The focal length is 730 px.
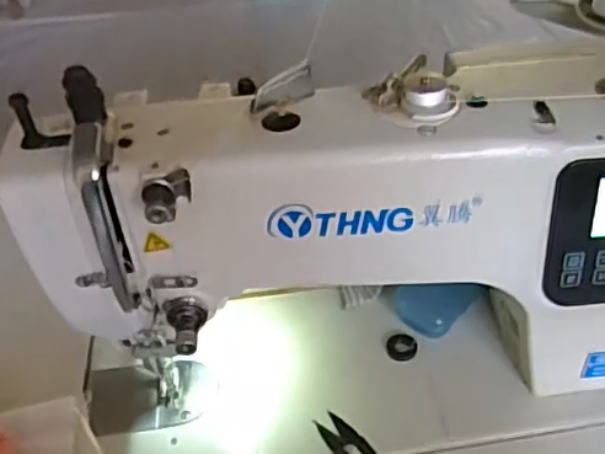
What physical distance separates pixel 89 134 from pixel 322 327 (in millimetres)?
283

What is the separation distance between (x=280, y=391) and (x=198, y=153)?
0.230m

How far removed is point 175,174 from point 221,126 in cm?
4.6

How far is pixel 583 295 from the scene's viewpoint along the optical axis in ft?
1.478

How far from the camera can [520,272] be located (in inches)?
17.58

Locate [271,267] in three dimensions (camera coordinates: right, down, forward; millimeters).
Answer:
(-18, 25, 443)

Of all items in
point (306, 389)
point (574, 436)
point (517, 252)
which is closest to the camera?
point (517, 252)

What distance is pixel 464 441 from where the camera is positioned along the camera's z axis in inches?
20.02

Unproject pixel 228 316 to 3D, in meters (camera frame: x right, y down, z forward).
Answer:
(-0.062, 0.077, 0.630)

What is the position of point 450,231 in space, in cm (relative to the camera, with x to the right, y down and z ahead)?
(8.7, 0.3, 42.7)

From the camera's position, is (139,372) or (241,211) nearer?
(241,211)

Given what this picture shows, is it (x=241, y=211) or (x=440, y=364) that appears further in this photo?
(x=440, y=364)

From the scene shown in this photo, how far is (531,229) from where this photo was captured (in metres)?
0.428

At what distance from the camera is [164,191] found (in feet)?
1.299

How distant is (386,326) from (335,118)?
0.228 metres

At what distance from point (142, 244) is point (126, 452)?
0.599ft

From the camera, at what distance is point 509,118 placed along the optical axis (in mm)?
418

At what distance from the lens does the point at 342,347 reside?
58.6 cm

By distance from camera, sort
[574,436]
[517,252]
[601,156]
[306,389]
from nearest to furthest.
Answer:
[601,156], [517,252], [574,436], [306,389]

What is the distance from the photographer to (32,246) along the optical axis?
0.424 meters

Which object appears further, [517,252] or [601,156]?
[517,252]

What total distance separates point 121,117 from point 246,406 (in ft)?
0.773

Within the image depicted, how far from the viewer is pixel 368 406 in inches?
21.33
